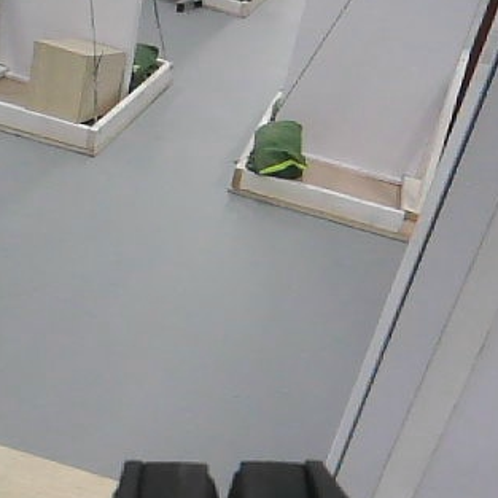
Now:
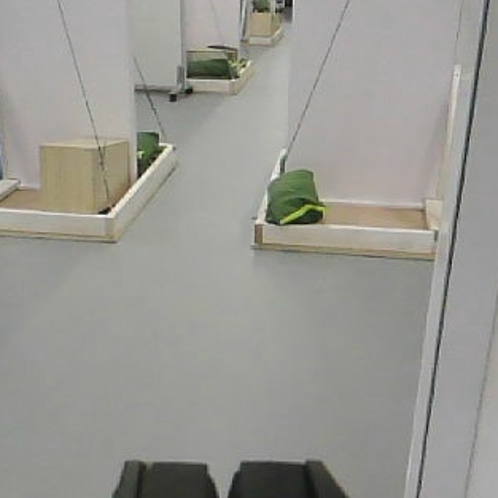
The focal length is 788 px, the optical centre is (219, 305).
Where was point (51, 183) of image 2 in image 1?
[40, 81]
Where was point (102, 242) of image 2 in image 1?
[81, 154]
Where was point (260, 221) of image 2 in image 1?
[240, 166]
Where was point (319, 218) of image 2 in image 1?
[298, 176]
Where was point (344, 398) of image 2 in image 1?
[283, 363]
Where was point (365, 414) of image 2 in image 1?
[299, 383]
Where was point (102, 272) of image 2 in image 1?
[75, 186]
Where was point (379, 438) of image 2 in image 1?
[307, 408]
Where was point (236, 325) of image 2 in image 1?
[196, 269]
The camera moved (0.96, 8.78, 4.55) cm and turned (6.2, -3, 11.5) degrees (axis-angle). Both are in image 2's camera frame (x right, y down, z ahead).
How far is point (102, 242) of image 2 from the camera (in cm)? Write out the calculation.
Match in image 1: (81, 154)
Lens distortion: small
With the camera's turn undone = (81, 154) rotated by (-6.2, 3, -11.5) degrees = (106, 267)
Shift in y = 267 - 242 = 25 px
Pixels from centre = 267 - 305 = -38 px
Depth = (focal length * move down - pixels from centre * move ahead) / shift = (788 * 8.78 - (-38) * 4.55) / 25 = (6918.64 - (-172.9)) / 25 = 7091.54 / 25 = 283.7 cm
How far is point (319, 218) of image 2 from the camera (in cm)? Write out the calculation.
Match in image 1: (298, 176)
Lens distortion: small
With the camera's turn undone = (298, 176) rotated by (-6.2, 3, -11.5) degrees = (320, 244)
Shift in y = 244 - 218 = 26 px
Pixels from centre = 244 - 305 = -61 px
Depth = (focal length * move down - pixels from centre * move ahead) / shift = (788 * 8.78 - (-61) * 4.55) / 26 = (6918.64 - (-277.55)) / 26 = 7196.19 / 26 = 276.8 cm
